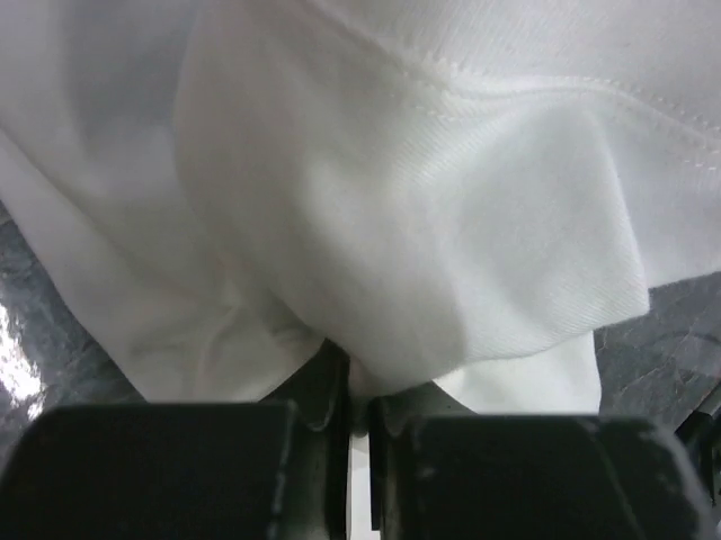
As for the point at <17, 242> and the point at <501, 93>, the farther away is the point at <17, 242>.
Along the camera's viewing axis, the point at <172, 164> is 130 millimetres out.
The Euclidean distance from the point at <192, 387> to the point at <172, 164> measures 70 millimetres.
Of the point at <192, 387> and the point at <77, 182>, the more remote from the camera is the point at <192, 387>.
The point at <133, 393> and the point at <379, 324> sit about 94 millimetres from each other.
